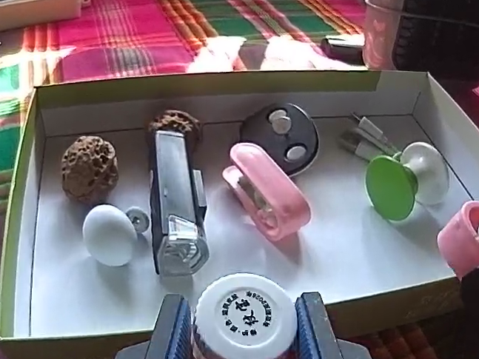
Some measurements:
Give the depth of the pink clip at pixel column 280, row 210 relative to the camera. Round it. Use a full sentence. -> The distance from the camera to the pink clip at pixel column 280, row 210 is 20 cm.
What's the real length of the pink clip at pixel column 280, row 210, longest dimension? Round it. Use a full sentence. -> The true length of the pink clip at pixel column 280, row 210, not its pixel size, is 5 cm.
